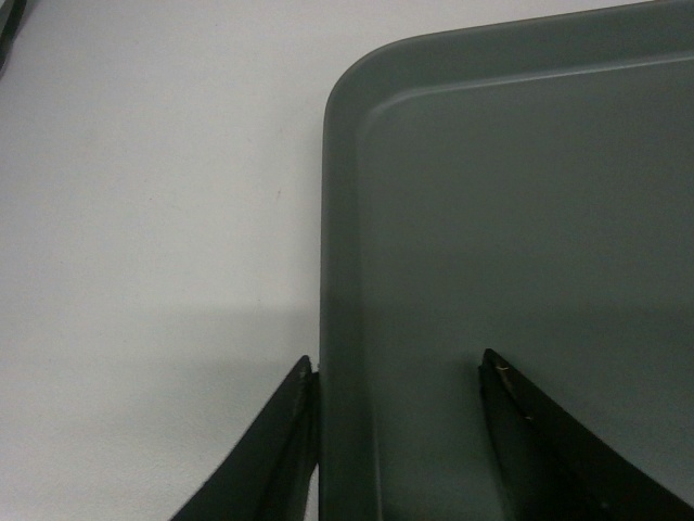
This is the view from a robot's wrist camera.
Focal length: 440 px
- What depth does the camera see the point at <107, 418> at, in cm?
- 12.0 centimetres.
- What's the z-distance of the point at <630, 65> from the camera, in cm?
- 14.4 centimetres.
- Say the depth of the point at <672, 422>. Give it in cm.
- 9.3 centimetres.
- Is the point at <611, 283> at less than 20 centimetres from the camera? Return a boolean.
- True
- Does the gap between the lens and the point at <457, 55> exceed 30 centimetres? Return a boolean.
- False
